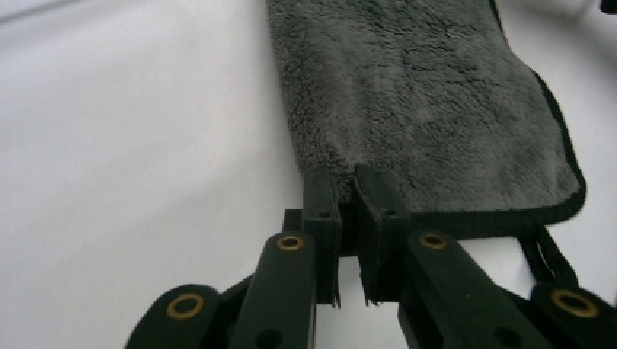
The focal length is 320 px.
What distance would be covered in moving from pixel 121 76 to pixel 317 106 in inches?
3.43

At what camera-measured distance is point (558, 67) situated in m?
0.226

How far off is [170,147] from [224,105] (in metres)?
0.031

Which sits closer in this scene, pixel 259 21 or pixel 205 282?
pixel 205 282

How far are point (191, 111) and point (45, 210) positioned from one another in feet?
0.211

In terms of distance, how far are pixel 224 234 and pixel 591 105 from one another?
0.259 metres

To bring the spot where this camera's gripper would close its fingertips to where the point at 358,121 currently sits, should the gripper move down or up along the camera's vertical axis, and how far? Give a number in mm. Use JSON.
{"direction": "up", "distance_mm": 29}

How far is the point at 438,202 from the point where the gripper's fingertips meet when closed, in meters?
0.048

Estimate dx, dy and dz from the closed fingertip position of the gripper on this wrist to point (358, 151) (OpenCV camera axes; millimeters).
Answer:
(10, -16, 15)

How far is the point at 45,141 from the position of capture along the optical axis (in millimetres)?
118

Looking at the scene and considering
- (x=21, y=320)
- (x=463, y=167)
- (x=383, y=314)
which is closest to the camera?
(x=21, y=320)

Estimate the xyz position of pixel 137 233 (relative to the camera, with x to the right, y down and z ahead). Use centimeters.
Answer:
(-6.2, 2.2, 11.4)

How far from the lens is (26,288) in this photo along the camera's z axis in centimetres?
10.0

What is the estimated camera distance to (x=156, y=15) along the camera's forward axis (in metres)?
0.154

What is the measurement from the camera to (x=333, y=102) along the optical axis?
0.135 metres

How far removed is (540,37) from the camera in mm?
236

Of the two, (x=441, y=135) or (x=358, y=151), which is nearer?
(x=358, y=151)

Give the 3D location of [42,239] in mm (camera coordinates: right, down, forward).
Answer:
(-90, 22, 106)

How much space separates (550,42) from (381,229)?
0.844 feet

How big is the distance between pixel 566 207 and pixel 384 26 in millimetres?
134

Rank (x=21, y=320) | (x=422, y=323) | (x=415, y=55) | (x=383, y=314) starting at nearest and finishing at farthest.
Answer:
(x=422, y=323) → (x=21, y=320) → (x=383, y=314) → (x=415, y=55)

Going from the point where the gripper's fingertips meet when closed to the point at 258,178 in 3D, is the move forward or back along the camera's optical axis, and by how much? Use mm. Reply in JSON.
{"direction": "forward", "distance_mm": 22}

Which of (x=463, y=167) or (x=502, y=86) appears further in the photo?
(x=502, y=86)

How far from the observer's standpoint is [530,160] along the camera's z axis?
0.537ft

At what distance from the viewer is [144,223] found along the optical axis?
0.381ft

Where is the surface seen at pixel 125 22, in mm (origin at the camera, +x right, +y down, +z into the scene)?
(-86, -72, 148)

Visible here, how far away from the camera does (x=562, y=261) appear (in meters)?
0.152
